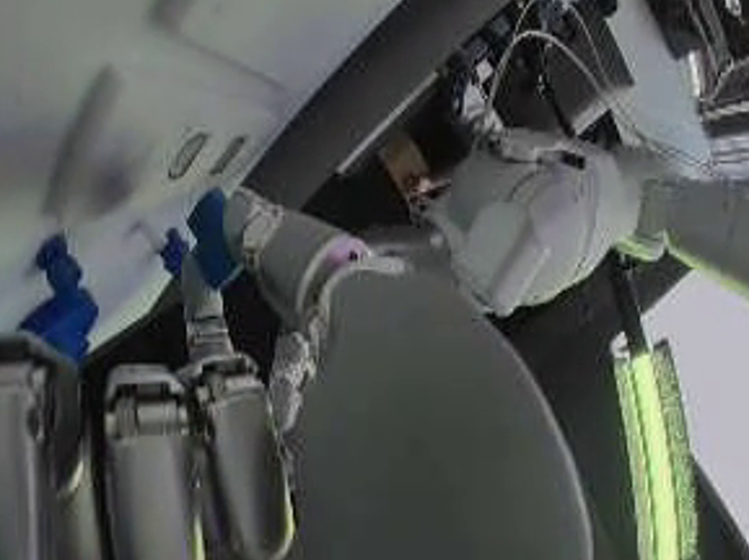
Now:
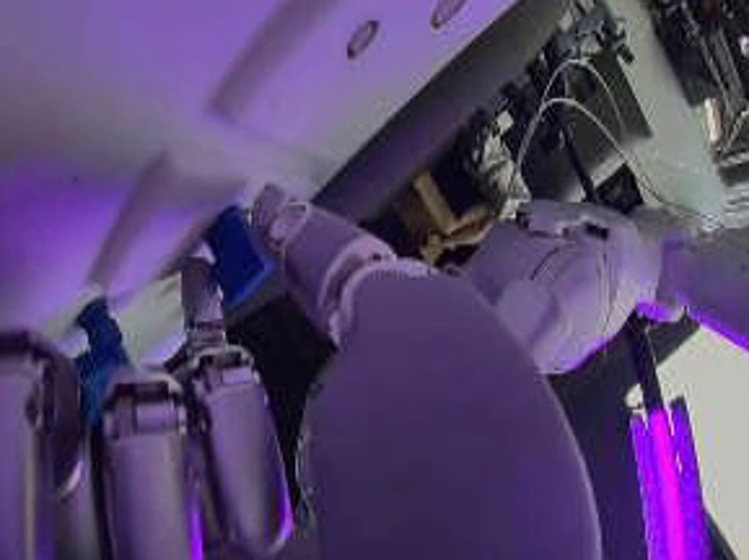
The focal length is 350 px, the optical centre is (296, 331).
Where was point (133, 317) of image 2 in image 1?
[94, 257]
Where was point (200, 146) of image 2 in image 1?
[145, 62]
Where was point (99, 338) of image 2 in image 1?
[59, 279]
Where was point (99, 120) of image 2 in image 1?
[36, 33]
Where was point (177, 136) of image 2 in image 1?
[118, 50]
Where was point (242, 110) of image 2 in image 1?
[183, 17]
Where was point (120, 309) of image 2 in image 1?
[79, 247]
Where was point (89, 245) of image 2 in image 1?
[39, 172]
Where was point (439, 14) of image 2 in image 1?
out of view
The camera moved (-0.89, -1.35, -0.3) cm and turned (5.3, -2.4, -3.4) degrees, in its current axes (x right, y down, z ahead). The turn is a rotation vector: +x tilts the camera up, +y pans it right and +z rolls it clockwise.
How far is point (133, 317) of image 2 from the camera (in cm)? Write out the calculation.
Match in image 1: (94, 257)
Lens distortion: too large to triangulate
Depth ≈ 17.6 cm
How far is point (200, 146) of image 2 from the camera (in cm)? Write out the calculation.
Match in image 1: (145, 62)
Lens distortion: too large to triangulate
Depth ≈ 9.7 cm
